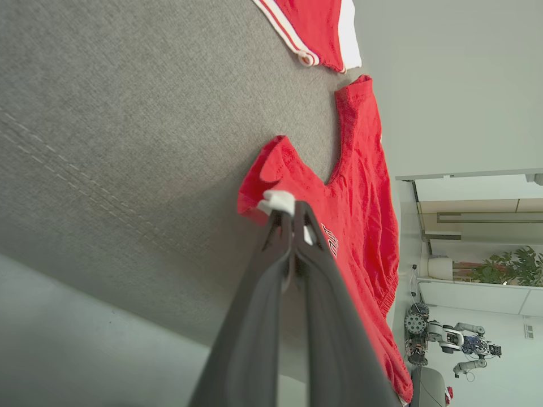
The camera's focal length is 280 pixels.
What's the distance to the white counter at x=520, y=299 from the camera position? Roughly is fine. 2.7 m
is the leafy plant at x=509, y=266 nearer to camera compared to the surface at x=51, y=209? no
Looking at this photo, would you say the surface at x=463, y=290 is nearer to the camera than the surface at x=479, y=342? no
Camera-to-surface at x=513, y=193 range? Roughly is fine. 2.9 m
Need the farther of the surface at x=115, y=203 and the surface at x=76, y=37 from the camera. the surface at x=115, y=203
